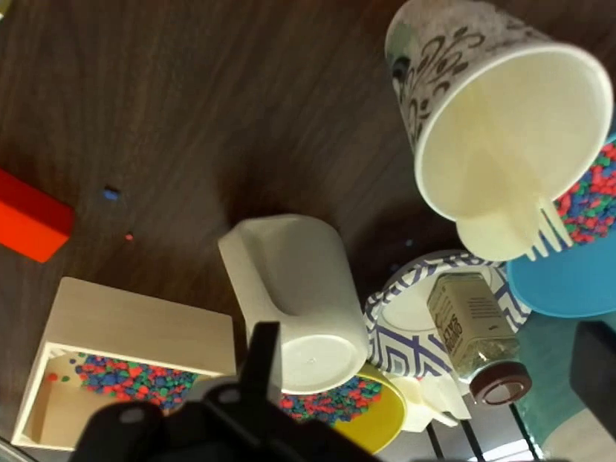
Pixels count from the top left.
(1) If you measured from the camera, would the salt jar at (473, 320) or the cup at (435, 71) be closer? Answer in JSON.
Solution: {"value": "cup"}
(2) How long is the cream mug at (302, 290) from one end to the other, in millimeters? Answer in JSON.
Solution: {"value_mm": 127}
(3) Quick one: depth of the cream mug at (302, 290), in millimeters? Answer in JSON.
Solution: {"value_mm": 349}
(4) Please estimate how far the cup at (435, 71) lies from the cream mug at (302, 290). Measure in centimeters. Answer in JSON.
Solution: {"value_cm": 16.1}
